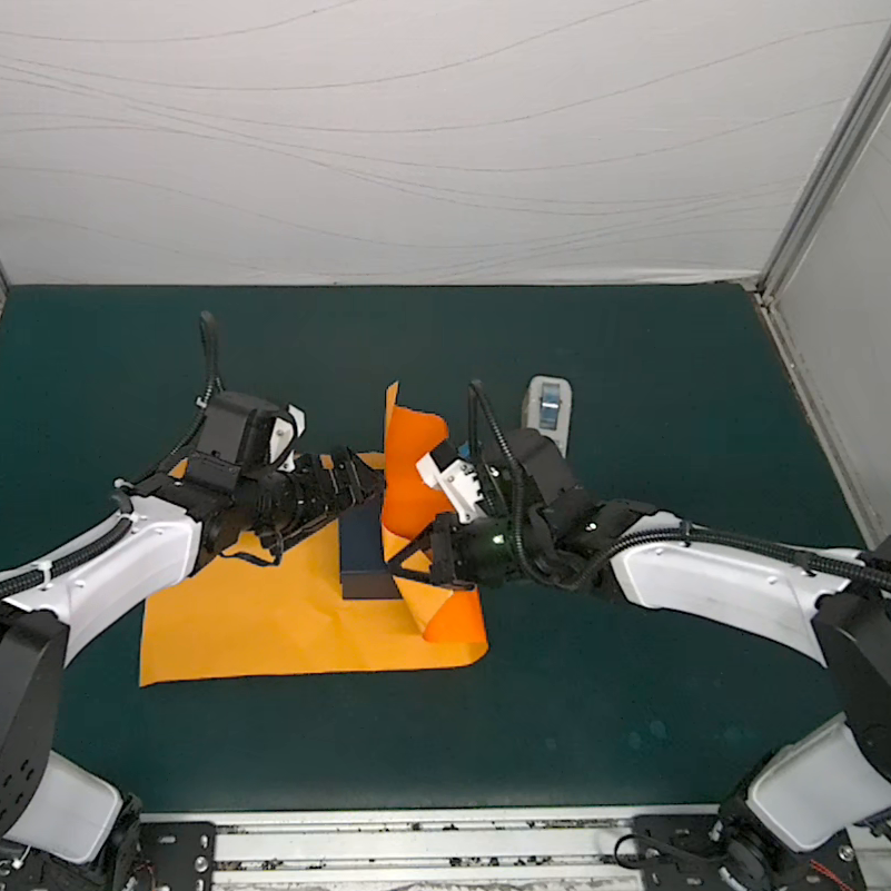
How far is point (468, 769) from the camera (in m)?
0.819
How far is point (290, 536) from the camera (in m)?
0.802
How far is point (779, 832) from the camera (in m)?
0.636
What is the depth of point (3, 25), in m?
0.954
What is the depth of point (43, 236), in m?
1.199
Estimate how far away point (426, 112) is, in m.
1.049
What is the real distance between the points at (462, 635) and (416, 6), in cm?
69.8
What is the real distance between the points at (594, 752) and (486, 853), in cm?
14.8
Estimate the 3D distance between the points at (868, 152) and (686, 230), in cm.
24.3
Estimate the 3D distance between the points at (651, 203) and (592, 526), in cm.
65.6
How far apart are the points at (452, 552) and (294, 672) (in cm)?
24.2
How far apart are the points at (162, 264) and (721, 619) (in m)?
0.933
